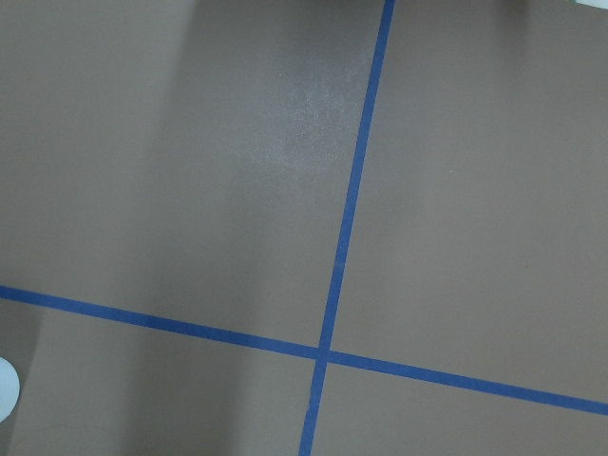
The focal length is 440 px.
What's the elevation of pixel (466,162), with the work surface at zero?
~0.0 centimeters
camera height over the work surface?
~39.1 centimeters
